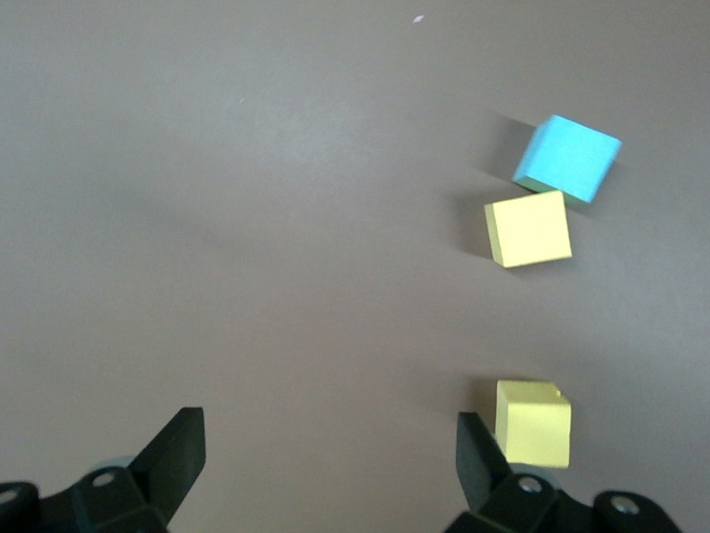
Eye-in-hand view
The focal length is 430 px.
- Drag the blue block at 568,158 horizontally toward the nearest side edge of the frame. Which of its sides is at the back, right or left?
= left
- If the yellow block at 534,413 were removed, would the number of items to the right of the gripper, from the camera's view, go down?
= yes
